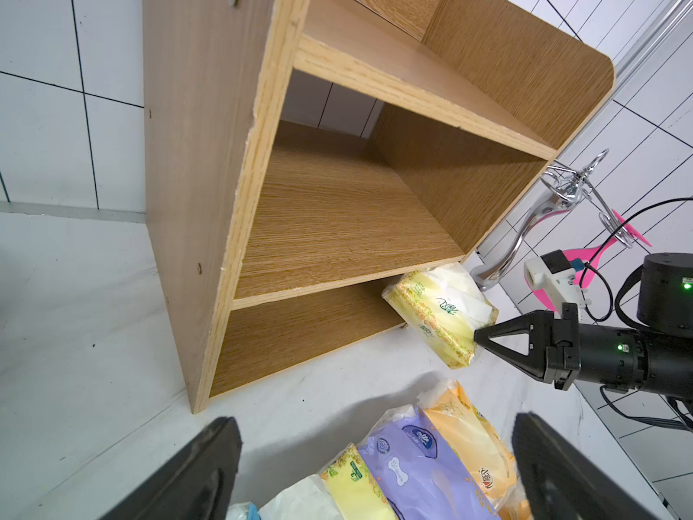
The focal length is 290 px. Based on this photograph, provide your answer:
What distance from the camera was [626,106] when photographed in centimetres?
57.6

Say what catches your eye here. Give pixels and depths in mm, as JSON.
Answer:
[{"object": "yellow tissue pack", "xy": [436, 315], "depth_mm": 331}]

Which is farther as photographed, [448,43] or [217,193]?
[448,43]

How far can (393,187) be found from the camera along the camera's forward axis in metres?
0.421

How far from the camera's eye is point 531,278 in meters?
0.308

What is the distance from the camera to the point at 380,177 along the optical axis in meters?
0.426

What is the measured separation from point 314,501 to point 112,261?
1.090 feet

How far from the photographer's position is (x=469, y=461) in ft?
1.082

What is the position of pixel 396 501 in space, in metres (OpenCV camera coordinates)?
(0.047, 0.212, 0.268)

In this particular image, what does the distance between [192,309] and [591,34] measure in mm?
756

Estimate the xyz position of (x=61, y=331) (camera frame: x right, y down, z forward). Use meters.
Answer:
(-0.272, 0.064, 0.301)

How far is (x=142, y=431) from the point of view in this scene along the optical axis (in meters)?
0.274

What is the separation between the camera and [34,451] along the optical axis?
0.243m

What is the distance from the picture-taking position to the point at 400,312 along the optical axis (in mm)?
347

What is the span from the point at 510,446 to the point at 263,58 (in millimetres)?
525

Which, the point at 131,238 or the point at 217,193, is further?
the point at 131,238

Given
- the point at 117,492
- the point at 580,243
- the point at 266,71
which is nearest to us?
the point at 266,71

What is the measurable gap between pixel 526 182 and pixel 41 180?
1.862 feet
